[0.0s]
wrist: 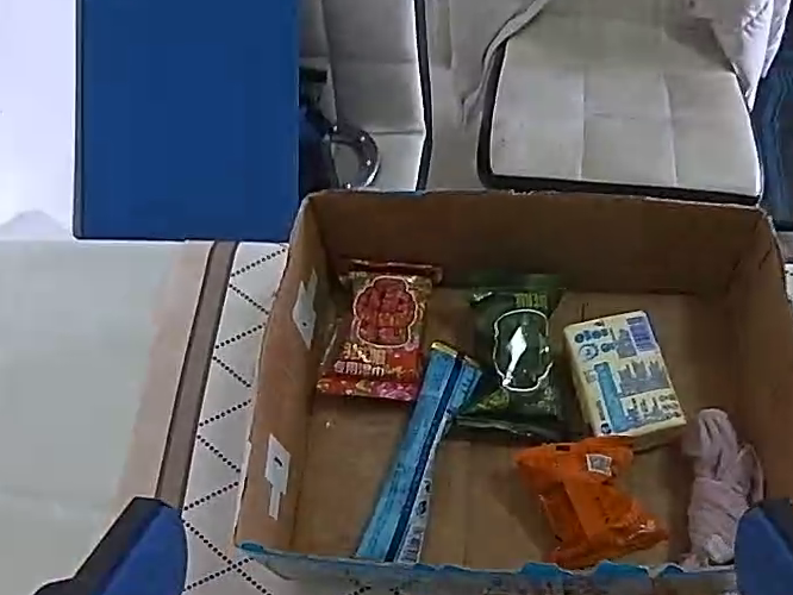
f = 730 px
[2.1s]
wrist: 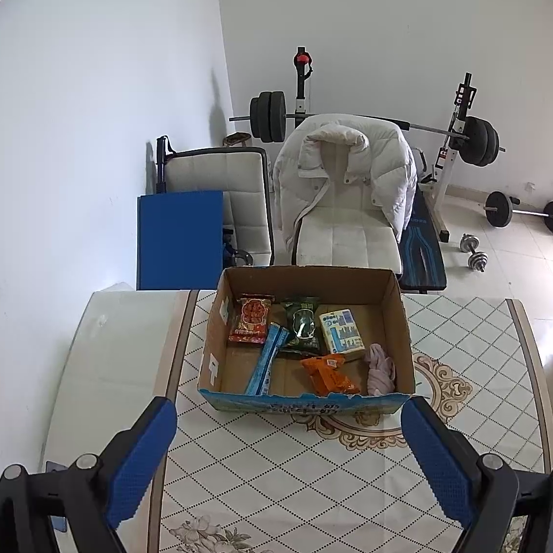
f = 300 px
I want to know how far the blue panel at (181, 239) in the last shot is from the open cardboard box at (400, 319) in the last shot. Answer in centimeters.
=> 73.3
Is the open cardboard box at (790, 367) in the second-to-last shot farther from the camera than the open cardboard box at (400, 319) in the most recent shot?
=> no
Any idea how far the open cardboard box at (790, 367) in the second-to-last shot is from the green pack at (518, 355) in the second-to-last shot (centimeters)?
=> 18.3
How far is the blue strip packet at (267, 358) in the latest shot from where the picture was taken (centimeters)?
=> 52.8
